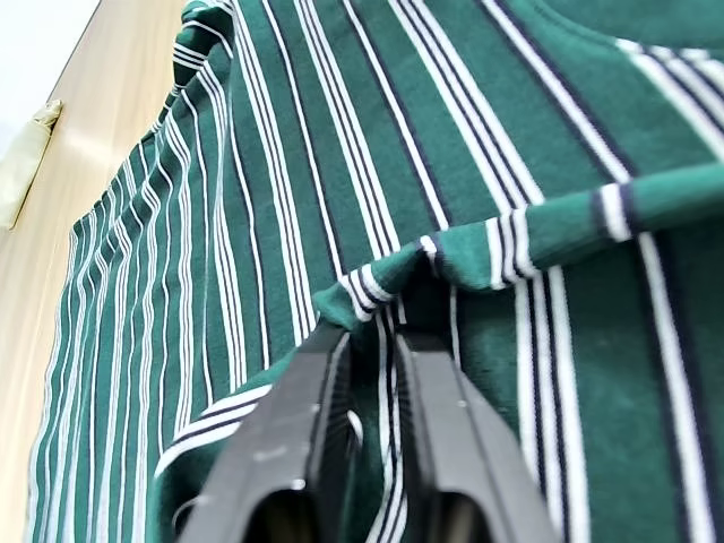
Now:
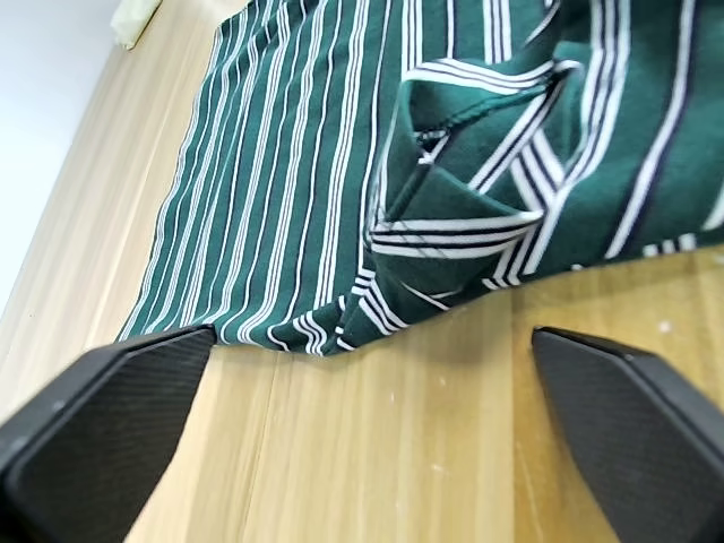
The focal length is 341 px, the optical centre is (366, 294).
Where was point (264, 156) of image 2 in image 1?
[118, 397]
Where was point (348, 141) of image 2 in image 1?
[189, 396]
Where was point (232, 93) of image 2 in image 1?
[88, 308]
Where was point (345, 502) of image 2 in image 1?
out of view
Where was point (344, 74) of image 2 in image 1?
[178, 308]
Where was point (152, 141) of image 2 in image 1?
[27, 350]
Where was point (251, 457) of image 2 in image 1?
out of view
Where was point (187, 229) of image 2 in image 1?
[60, 478]
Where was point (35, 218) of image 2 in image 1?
out of view
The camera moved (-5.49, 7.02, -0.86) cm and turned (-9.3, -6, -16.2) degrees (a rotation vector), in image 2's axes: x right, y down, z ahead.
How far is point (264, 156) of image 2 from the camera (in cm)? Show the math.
In image 1: (118, 397)
Lens distortion: small
Corrected for the turn = (118, 397) rotated by (9.3, 6, 16.2) degrees = (163, 273)
Parallax in y = 273 - 156 = 117 px
Pixels from centre = 273 - 294 = -21 px
Depth = (focal length * move down - pixels from centre * move ahead) / parallax = (341 * 7.02 - (-21) * (-0.86)) / 117 = (2393.82 - 18.06) / 117 = 2375.76 / 117 = 20.3 cm
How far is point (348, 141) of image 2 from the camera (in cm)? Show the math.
In image 1: (189, 396)
Lens distortion: small
Corrected for the turn = (189, 396) rotated by (9.3, 6, 16.2) degrees = (223, 291)
Parallax in y = 291 - 141 = 150 px
Pixels from centre = 291 - 294 = -3 px
Depth = (focal length * move down - pixels from centre * move ahead) / parallax = (341 * 7.02 - (-3) * (-0.86)) / 150 = (2393.82 - 2.58) / 150 = 2391.24 / 150 = 15.9 cm
